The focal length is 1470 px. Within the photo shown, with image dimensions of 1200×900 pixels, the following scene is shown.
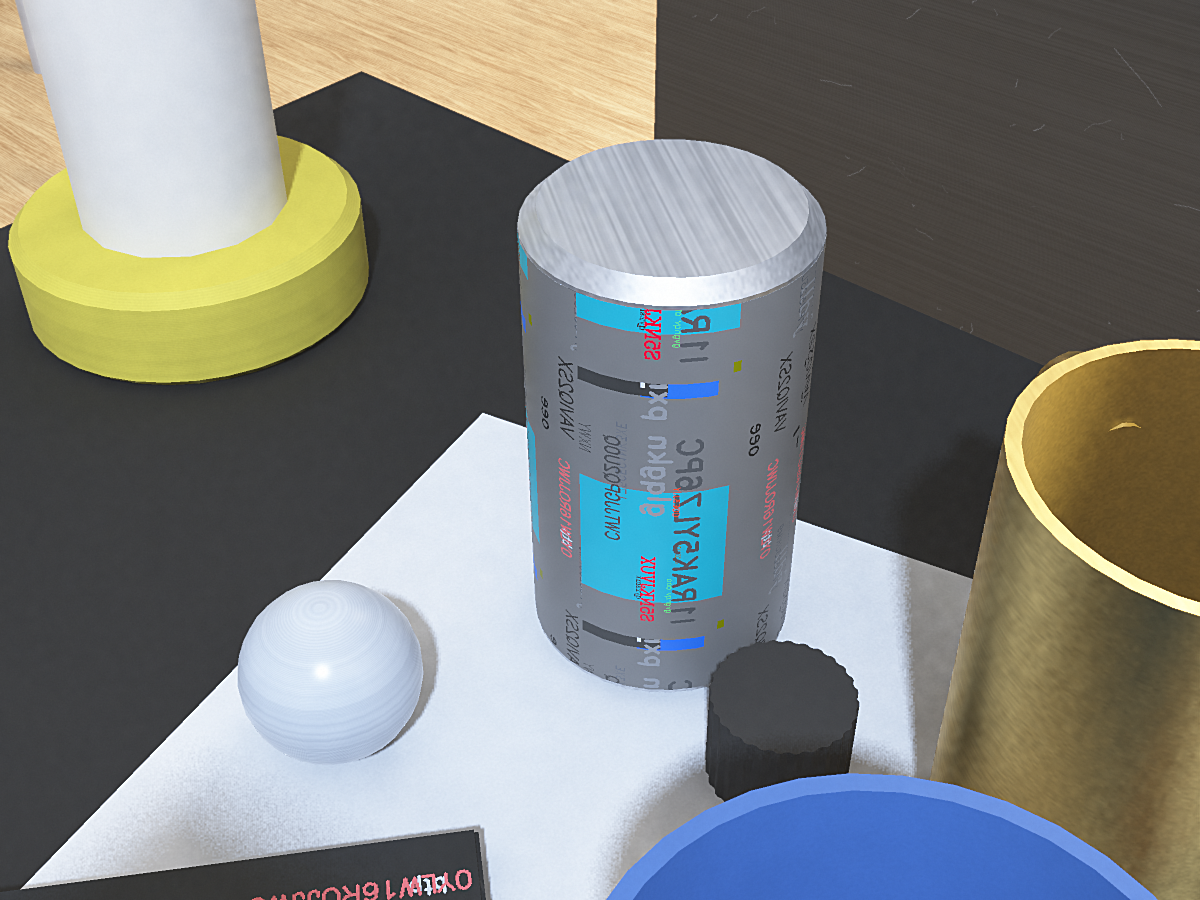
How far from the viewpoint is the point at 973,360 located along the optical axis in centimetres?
47.7

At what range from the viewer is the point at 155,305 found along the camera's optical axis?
44.7cm

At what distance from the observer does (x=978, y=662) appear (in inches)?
11.00

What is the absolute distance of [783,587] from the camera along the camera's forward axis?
1.196 feet

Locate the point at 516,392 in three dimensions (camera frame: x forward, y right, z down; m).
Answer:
(0.465, -0.026, -0.018)

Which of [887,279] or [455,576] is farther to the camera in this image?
[887,279]

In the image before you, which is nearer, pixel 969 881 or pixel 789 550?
pixel 969 881

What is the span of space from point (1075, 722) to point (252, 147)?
31.2 cm

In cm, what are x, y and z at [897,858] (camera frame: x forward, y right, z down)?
(21.4, 4.3, 6.0)

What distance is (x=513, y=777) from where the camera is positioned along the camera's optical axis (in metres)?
0.35

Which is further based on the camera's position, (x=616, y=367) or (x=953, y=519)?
(x=953, y=519)

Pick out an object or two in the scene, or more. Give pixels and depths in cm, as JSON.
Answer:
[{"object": "cap", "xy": [778, 718], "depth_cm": 32.7}, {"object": "can", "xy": [666, 403], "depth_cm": 30.5}]

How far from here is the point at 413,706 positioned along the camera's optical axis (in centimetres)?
34.1

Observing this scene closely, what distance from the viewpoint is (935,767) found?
31.7cm

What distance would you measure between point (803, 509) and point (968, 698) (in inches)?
5.46

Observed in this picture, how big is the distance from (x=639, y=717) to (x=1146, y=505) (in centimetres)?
12.9

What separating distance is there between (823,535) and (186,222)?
0.22 m

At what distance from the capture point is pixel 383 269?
1.711 ft
